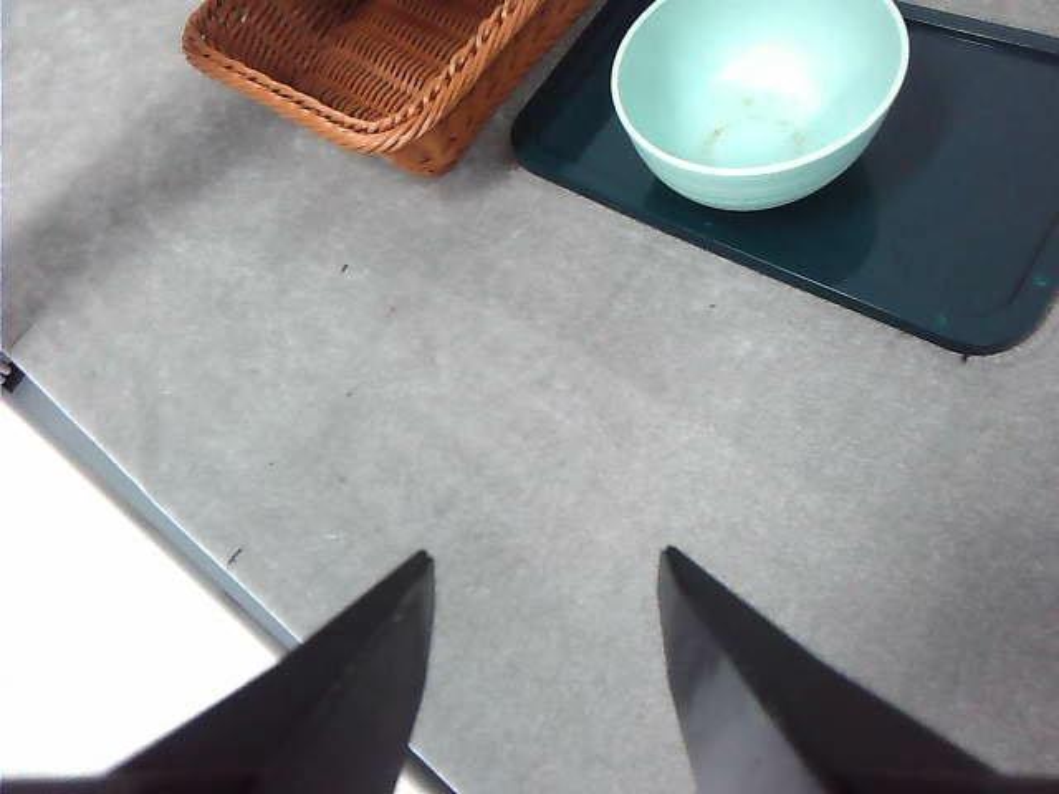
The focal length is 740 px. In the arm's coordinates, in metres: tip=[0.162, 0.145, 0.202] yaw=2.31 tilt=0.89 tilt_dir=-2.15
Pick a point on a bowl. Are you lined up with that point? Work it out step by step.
Bowl: at (760, 91)
Going straight down, the gripper lands at: (687, 694)
Gap right in the picture ≈ 0.061 m
Gap up in the picture ≈ 0.276 m
Picture right, in the arm's axes = (cos(yaw), sin(yaw)) = (cos(2.31), sin(2.31)) = (-0.674, 0.739)
Picture up, in the arm's axes = (-sin(yaw), cos(yaw)) = (-0.739, -0.674)
Move = gap right × picture right + gap up × picture up = 0.061 × (-0.674, 0.739) + 0.276 × (-0.739, -0.674) = (-0.245, -0.141) m
Goal = tip + move = (0.162, 0.145) + (-0.245, -0.141) = (-0.083, 0.004) m
Length of the move = √((-0.245)² + (-0.141)²) = 0.283 m
Lined up (within 0.02 m)? 0.283 ≥ 0.02, so no
